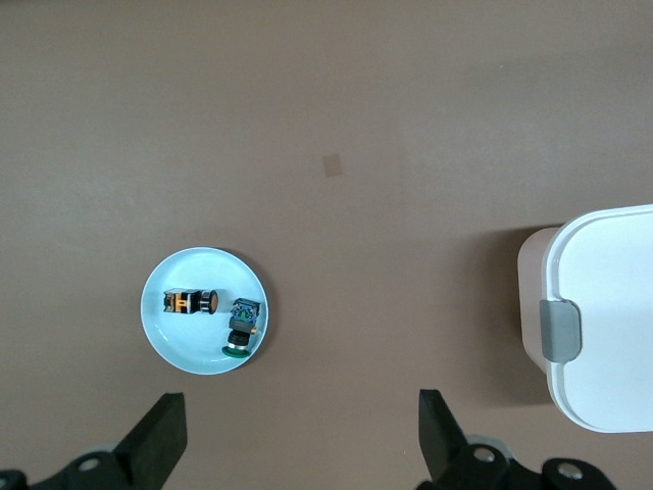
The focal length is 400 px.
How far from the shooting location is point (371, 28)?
1.766 ft

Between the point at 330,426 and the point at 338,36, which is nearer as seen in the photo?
the point at 338,36

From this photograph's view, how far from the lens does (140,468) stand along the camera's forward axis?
0.373ft

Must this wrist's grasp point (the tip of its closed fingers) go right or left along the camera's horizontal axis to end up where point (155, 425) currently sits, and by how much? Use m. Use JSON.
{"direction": "left", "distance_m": 0.045}

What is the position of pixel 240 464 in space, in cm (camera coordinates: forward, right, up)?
(59.5, -13.6, -32.7)

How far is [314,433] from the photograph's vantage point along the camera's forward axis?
0.586 m

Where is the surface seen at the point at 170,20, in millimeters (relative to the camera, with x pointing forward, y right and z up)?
(550, -223, 320)

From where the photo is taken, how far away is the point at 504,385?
56.7cm

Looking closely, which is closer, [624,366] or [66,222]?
[624,366]

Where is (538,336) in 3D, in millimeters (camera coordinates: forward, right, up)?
(443, 235, -98)

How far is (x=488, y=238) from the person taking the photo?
1.812ft

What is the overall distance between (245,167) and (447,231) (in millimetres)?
299

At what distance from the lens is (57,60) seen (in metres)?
0.562

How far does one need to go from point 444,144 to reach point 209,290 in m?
0.387

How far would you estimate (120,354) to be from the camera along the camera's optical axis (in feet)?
1.941

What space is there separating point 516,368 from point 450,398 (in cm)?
10.4

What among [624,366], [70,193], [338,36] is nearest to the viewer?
[624,366]

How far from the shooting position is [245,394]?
587 millimetres

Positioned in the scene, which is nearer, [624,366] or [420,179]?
[624,366]

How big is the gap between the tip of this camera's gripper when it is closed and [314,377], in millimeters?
434

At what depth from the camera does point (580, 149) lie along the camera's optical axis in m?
0.537

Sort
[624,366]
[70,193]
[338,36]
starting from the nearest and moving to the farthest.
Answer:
[624,366] → [338,36] → [70,193]

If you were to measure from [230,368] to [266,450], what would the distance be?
0.144 m

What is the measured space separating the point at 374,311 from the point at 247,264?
19.6 centimetres

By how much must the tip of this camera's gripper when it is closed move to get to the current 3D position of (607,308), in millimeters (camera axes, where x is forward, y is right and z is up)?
(238, 295, 1)

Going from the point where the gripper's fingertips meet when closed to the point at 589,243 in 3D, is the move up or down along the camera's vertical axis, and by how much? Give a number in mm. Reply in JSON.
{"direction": "up", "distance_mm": 68}

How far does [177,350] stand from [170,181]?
24.8 cm
